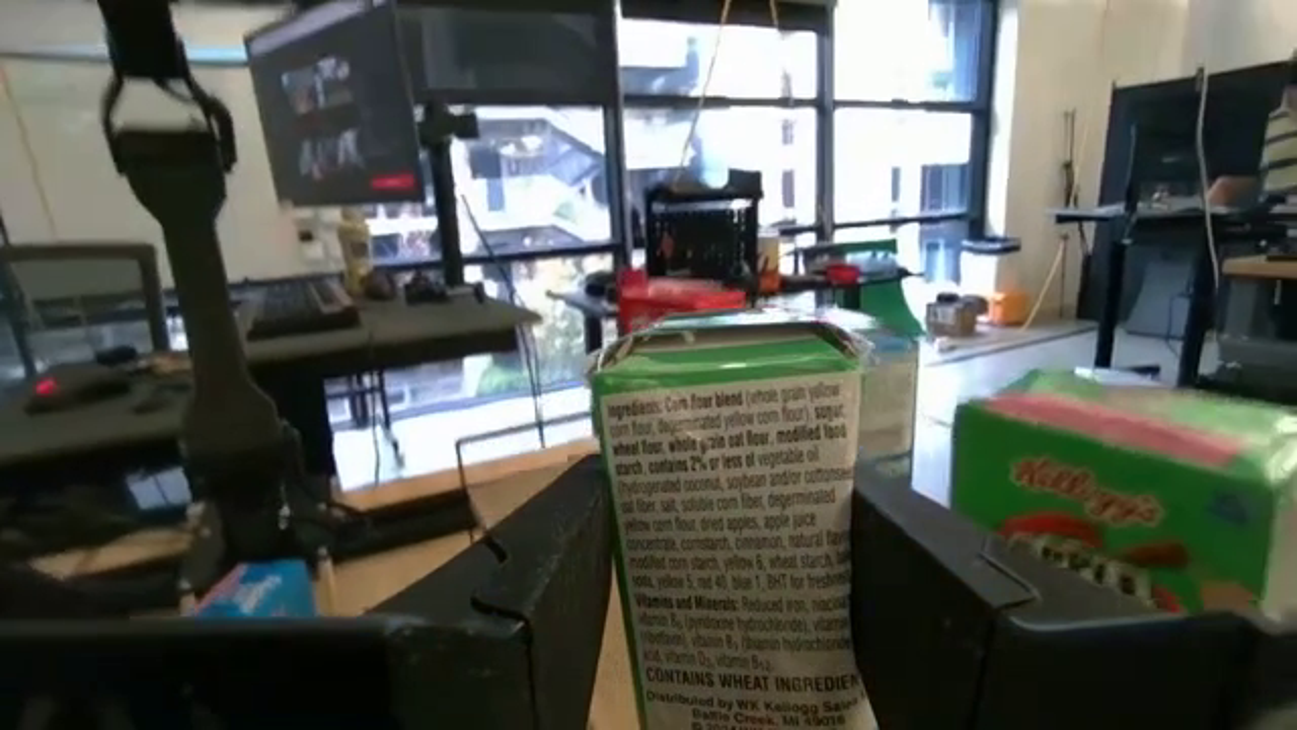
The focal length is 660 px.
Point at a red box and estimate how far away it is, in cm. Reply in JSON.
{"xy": [659, 297], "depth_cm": 40.1}
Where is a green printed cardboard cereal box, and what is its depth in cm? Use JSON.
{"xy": [1127, 477], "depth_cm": 15.1}
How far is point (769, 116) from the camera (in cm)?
436.0
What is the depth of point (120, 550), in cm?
66.6
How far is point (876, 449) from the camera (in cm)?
25.6
